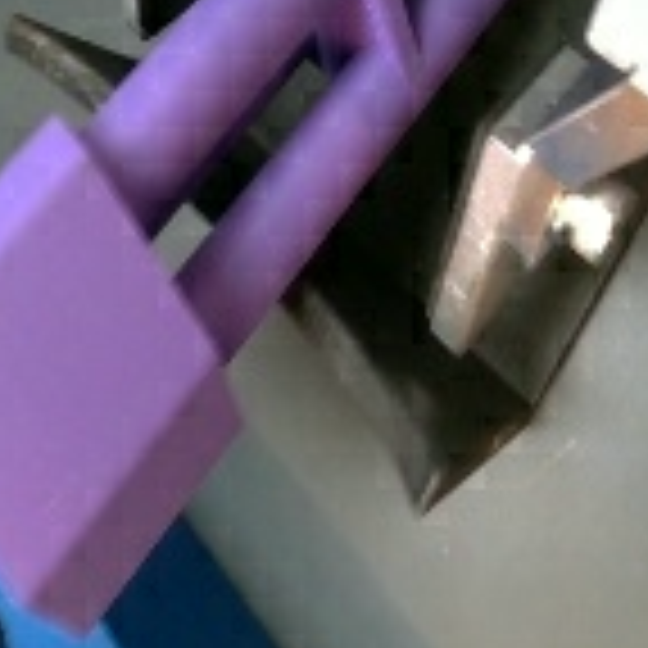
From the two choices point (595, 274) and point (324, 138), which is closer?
point (324, 138)

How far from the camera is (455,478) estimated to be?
0.12 meters

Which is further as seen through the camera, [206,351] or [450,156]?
[450,156]

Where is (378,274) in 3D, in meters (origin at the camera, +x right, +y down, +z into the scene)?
(0.013, -0.009, 0.179)

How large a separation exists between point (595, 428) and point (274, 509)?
0.297ft

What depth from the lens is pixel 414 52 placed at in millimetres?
137

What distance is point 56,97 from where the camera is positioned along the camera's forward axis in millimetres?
249

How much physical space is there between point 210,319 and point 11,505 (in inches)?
1.58

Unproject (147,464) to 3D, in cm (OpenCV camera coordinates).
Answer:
(-2.8, 1.7, 11.0)

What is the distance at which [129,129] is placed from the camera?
0.355 feet

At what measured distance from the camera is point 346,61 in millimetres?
144

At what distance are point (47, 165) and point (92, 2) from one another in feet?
0.53

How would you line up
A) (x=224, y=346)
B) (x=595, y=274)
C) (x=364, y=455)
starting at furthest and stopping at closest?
(x=364, y=455), (x=595, y=274), (x=224, y=346)

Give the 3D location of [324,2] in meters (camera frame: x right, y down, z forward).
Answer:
(0.000, -0.042, 0.123)

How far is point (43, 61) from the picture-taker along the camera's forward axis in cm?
15.4

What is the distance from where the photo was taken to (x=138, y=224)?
11.2cm

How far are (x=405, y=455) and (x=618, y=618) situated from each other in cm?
8.2

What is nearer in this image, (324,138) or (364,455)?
(324,138)

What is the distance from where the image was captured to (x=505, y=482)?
0.18 m

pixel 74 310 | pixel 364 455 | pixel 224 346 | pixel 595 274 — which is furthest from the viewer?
pixel 364 455

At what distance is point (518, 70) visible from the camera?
17.0cm

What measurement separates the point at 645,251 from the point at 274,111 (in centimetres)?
9.8

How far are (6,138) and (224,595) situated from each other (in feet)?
0.51
